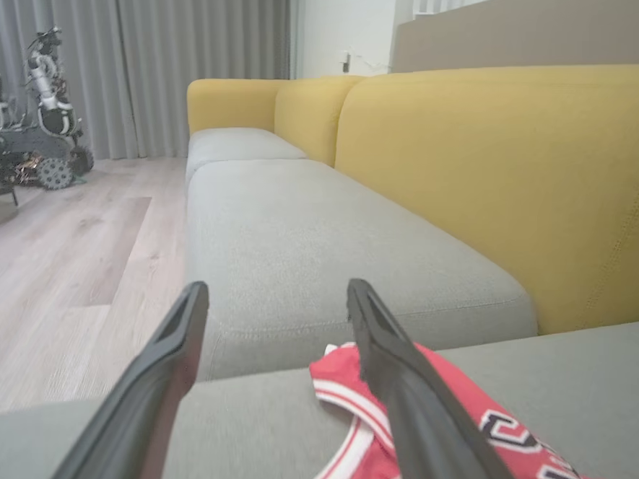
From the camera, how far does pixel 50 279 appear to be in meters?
1.12

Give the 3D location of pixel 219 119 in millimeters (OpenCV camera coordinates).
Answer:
(-707, -852, 2485)

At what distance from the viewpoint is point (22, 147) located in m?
2.14

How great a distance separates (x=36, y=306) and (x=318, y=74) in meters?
2.27

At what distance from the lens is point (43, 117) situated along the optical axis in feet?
6.86

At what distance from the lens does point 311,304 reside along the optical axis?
19.84 inches

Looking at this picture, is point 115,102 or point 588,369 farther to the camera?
point 115,102

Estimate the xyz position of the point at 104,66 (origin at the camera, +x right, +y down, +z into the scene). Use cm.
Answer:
(-180.3, -146.5, 281.7)

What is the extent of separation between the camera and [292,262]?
585 millimetres

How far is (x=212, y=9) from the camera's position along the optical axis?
2962 mm

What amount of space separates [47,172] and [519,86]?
2.52 meters

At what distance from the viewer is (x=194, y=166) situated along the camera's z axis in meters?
1.49

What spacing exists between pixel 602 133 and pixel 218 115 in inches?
91.67

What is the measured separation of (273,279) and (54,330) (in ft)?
2.53

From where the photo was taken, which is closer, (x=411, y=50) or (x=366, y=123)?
(x=366, y=123)

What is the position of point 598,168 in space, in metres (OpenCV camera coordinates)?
(0.411, -0.105, 0.572)

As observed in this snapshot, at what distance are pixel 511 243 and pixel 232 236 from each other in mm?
532

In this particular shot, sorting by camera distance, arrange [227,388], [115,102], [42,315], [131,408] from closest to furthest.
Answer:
[131,408], [227,388], [42,315], [115,102]

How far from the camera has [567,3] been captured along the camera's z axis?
36.89 inches

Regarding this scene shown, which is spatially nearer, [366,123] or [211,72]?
[366,123]

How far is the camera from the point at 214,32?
9.931 feet

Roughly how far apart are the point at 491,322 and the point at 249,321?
1.231 ft

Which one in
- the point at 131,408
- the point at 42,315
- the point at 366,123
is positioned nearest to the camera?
the point at 131,408
